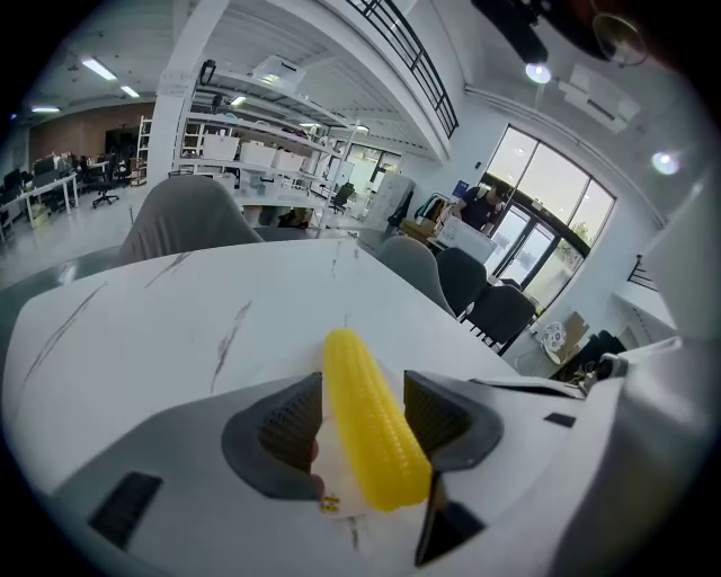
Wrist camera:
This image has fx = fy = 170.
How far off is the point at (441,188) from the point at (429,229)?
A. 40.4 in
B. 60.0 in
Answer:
B.
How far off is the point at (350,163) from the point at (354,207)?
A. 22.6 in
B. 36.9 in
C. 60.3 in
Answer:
C.
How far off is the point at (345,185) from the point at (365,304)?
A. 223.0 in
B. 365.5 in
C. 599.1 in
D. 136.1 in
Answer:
A.
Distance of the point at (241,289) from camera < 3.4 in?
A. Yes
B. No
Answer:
B.
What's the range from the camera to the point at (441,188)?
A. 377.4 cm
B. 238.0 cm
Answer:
A.
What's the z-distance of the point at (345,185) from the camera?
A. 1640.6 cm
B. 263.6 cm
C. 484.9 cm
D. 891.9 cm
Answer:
C.
